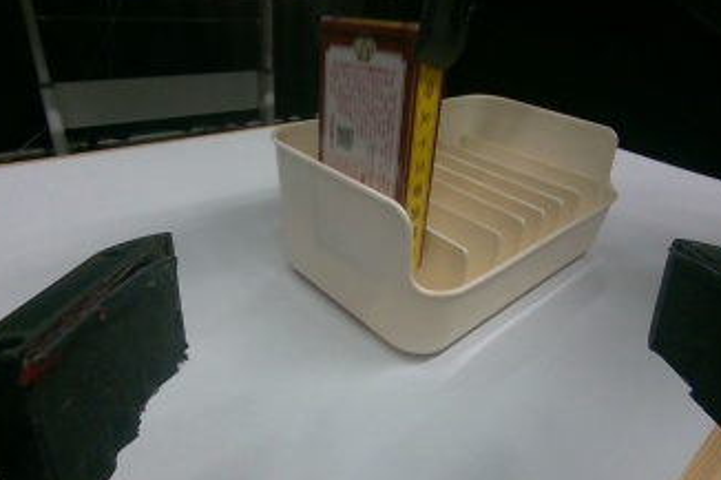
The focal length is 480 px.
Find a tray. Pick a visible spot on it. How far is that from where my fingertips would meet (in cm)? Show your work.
Where the fingertips would meet: at (412, 268), depth: about 11.4 cm
Tray: at (523, 197), depth: about 31.7 cm
Forward = object depth - fingertip depth = 31.7 - 11.4 = 20.3 cm
Right of the fingertips: about 9.0 cm
Down from the fingertips: about -3.3 cm
Straight-line distance = sqrt(forward^2 + right^2 + down^2) = sqrt(20.3^2 + 9.0^2 + (-3.3)^2) = 22.4 cm
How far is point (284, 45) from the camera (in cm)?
223.1
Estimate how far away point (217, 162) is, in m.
0.47
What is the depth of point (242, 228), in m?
0.37
